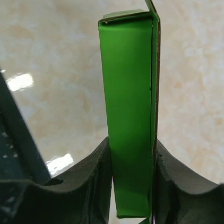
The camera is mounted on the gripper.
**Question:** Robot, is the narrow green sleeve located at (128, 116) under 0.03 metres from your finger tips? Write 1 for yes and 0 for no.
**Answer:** 0

